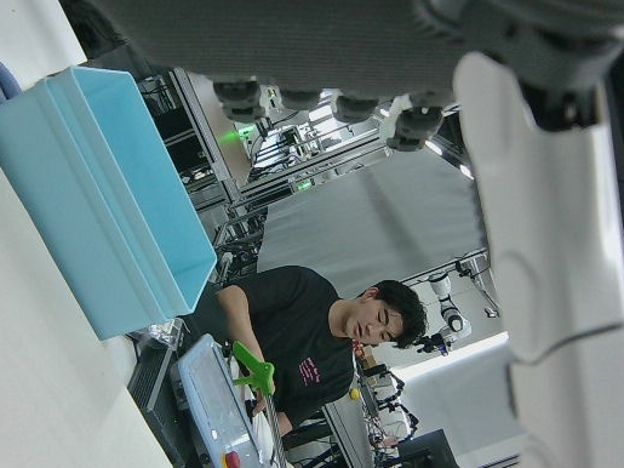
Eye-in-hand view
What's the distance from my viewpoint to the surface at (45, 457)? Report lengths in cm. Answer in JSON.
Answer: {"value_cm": 52.4}
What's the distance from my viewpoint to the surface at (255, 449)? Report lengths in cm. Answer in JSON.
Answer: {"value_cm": 104.2}
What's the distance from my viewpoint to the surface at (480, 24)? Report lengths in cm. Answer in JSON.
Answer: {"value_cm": 10.4}
